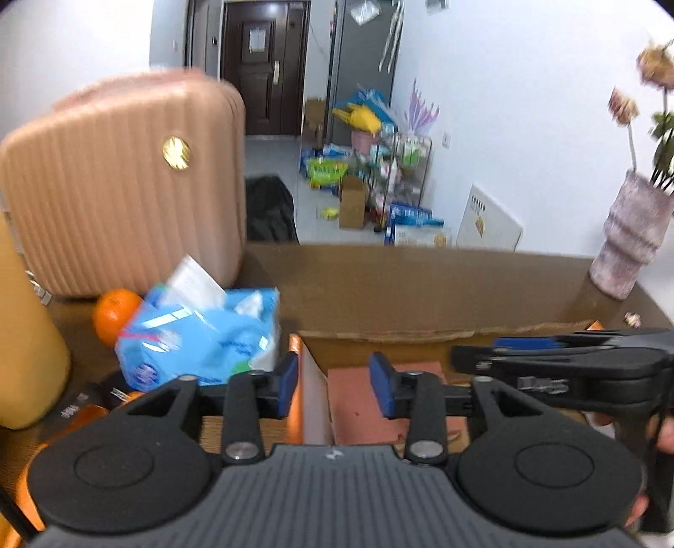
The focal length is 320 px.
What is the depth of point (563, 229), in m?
0.81
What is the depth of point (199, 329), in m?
0.23
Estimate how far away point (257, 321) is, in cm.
24.4
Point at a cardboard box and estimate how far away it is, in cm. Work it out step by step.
Location: (352, 189)
Opposite edges: (339, 201), (365, 202)
Span in the image = √((365 - 339)² + (202 - 201)²) = 26 px
Physical span ≈ 16.4 cm
Distance = focal length · physical span / span in the image = 320 · 16.4 / 26 = 201.8 cm
